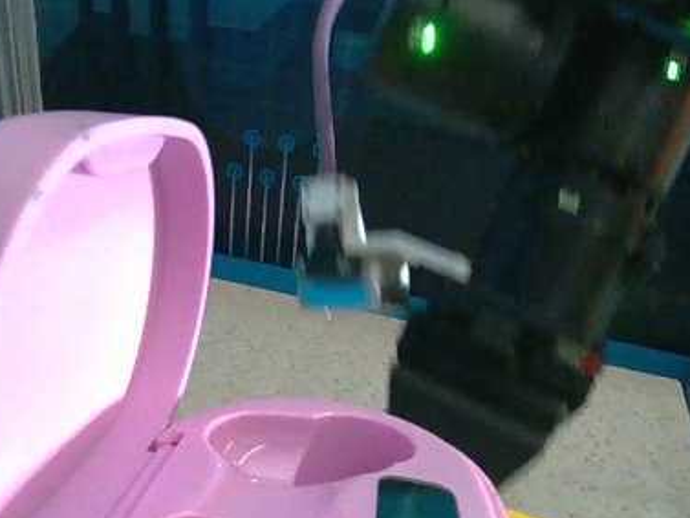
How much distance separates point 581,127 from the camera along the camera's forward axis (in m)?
0.258

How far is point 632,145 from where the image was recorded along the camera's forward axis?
253 mm

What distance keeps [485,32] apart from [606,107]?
1.97 inches

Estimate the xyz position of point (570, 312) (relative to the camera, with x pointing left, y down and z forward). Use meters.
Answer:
(-0.077, 0.018, 0.250)

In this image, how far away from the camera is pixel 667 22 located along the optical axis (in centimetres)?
23.7

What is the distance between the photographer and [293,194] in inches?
29.00

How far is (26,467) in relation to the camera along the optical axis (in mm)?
71

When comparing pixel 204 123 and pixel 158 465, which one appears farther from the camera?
pixel 204 123

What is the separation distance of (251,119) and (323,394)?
0.303 m

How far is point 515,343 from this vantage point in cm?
24.5

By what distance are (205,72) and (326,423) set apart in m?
0.668

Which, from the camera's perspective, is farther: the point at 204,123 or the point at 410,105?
the point at 204,123

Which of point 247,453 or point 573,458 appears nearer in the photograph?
point 247,453

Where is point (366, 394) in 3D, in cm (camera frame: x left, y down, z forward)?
(-1.7, 10.7, 56.3)

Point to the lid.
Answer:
[21,365]

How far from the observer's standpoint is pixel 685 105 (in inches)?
10.05

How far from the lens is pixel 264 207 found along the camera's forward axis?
2.465ft

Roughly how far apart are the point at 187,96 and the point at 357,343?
0.310 m
